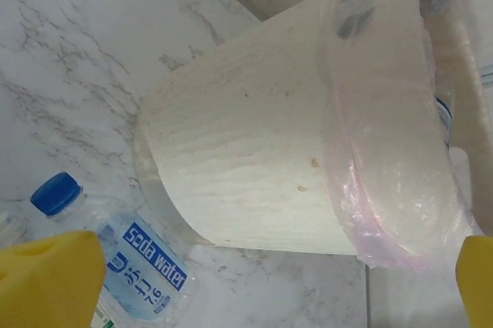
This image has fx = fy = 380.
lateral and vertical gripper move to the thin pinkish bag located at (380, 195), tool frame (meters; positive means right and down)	[+0.060, +0.072]
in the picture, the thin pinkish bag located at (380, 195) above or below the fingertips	above
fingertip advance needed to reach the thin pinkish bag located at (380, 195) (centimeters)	11.5
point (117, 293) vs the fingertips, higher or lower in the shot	lower
